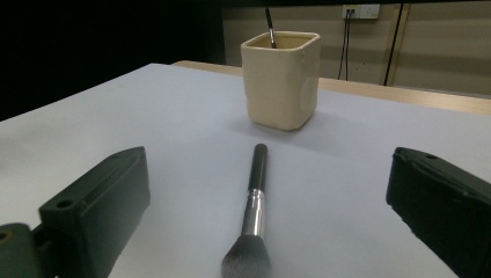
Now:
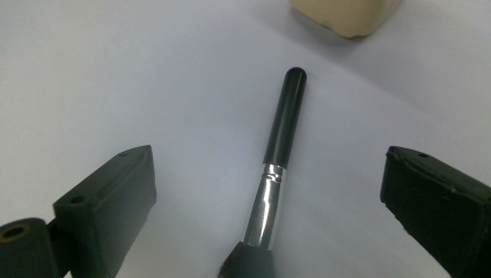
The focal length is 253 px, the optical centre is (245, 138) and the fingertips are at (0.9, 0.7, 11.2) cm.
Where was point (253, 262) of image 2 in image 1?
[252, 245]
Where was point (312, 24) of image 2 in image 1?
[266, 129]
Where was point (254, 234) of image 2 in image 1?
[249, 228]
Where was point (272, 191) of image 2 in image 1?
[259, 202]
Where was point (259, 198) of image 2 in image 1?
[249, 208]
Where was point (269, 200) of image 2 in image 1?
[257, 207]
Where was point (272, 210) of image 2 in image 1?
[260, 213]
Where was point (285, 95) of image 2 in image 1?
[256, 155]
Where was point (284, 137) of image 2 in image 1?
[260, 174]
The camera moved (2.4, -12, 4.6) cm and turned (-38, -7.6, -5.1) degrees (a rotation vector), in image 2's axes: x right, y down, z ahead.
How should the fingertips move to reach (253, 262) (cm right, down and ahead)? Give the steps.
Same point in image 1: (252, 245)
Lens distortion: small
Without the rotation = (252, 245) rotated by (38, 7.6, 5.1) degrees = (284, 72)
Disparity in y = 72 - 262 = -190 px
Pixels from centre = 72 - 138 = -66 px
Depth = (focal length × move down - pixels from centre × move ahead) / disparity = (253 × (-12) - (-66) × 4.6) / (-190) = (-3036 - (-303.6)) / (-190) = -2732.4 / (-190) = 14.4 cm
Right of the camera = (x - centre x) × depth / focal length = (253 - 245) × 14.4 / 253 = 0.5 cm
Down from the camera = (y - centre y) × depth / focal length = (262 - 138) × 14.4 / 253 = 7.1 cm
Offset = (right, down, depth) - fingertips = (0.5, 7.1, 14.4) - (0.9, 0.7, 11.2) = (-0.4, 6.4, 3.2) cm
Would closing now pinch that exact spot? no
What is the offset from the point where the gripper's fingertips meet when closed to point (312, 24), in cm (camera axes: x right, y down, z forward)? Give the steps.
Same point in image 1: (266, 129)
Lens distortion: small
Without the rotation = (266, 129) rotated by (38, 7.6, 5.1) degrees = (324, -73)
Disparity in y = -73 - 24 = -97 px
Pixels from centre = -73 - 138 = -211 px
Depth = (focal length × move down - pixels from centre × move ahead) / disparity = (253 × (-12) - (-211) × 4.6) / (-97) = (-3036 - (-970.6)) / (-97) = -2065.4 / (-97) = 21.3 cm
Right of the camera = (x - centre x) × depth / focal length = (312 - 245) × 21.3 / 253 = 5.6 cm
Down from the camera = (y - centre y) × depth / focal length = (24 - 138) × 21.3 / 253 = -9.6 cm
Offset = (right, down, depth) - fingertips = (5.6, -9.6, 21.3) - (0.9, 0.7, 11.2) = (4.7, -10.3, 10.1) cm
Would closing now pinch that exact spot? no
